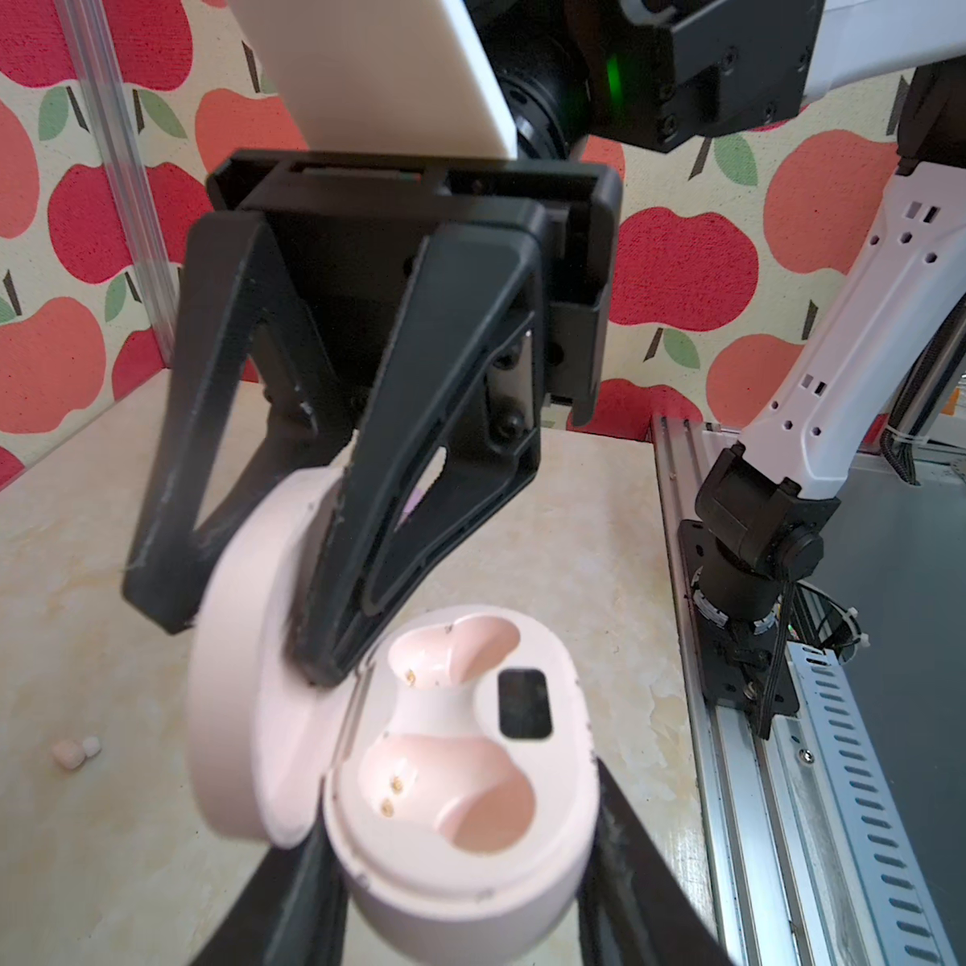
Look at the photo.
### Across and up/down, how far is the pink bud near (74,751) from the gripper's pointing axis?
26.4 cm to the left, 23.9 cm down.

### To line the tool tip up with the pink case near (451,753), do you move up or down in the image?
Up.

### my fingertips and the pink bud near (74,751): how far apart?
About 40.3 cm.

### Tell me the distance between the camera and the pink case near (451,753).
About 7.9 cm.

